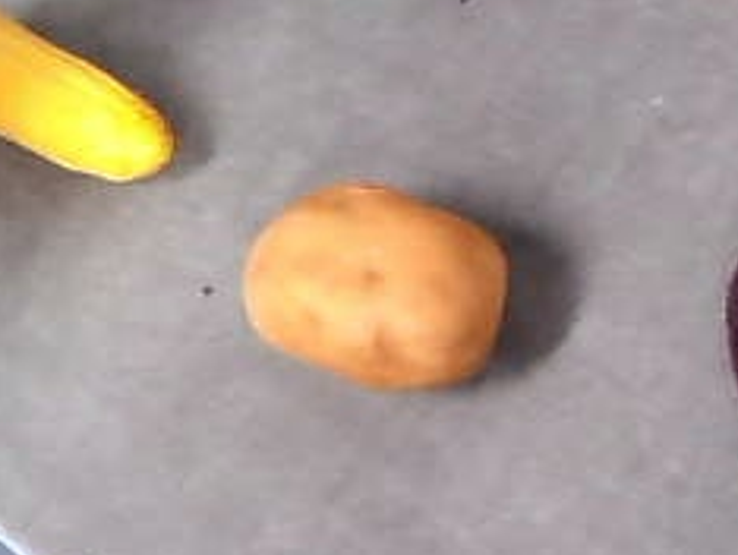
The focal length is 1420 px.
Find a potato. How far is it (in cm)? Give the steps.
Location: (373, 282)
Endpoints: (258, 238), (496, 333)
Size in pixels = √((496 - 258)² + (333 - 238)²) = 256 px
True size ≈ 8.3 cm
Distance from the camera = focal length · true size / size in pixels = 1420 · 8.3 / 256 = 46.0 cm
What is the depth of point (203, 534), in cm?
49.0
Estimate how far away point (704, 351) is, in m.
0.433
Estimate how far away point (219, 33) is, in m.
0.557
